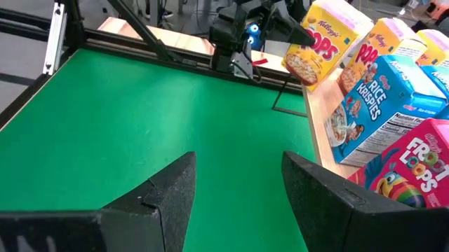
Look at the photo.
1. Tell me if the red cereal box near (405, 173) is up or down from the blue cereal box near (395, 97) in this photo.
down
2. Hey, is the blue cereal box near (395, 97) off to the left of your fingertips?
no
3. Along the horizontal axis, is the end effector right of the red cereal box near (405, 173)?
no
4. Would a 4.7 inches advance of the gripper leave its fingertips short of the spot where they're even with the red cereal box near (405, 173)?
no
